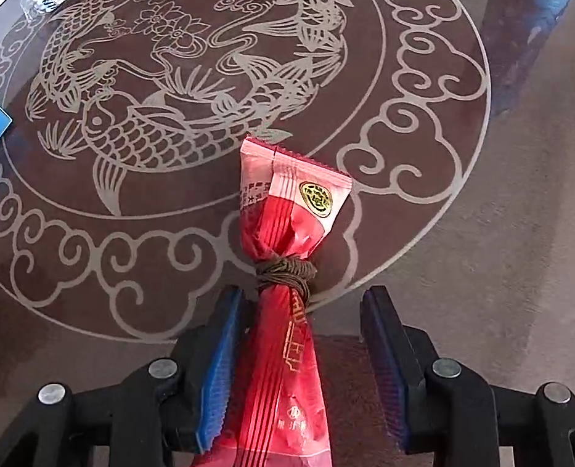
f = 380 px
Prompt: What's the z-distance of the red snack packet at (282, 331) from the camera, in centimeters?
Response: It's 10.6 cm away.

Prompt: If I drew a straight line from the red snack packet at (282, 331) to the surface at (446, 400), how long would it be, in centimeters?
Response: I'd say 5.1 cm.

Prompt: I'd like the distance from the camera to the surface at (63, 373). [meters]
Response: The camera is 0.131 m from the surface at (63, 373).

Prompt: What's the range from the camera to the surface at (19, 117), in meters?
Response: 0.185 m or so.

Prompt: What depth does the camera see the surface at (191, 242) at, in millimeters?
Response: It's about 145 mm away.

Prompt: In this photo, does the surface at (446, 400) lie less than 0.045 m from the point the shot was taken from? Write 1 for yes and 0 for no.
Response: 0

